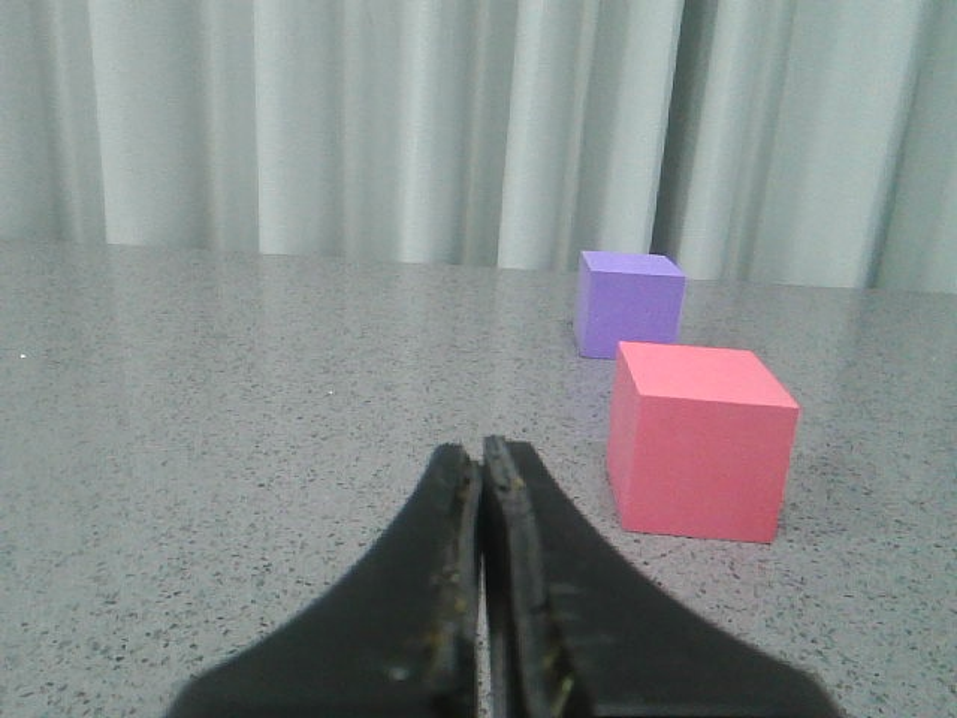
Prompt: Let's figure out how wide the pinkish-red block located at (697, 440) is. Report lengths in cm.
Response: 7.6 centimetres

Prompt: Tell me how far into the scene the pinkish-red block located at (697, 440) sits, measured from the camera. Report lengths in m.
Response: 0.285 metres

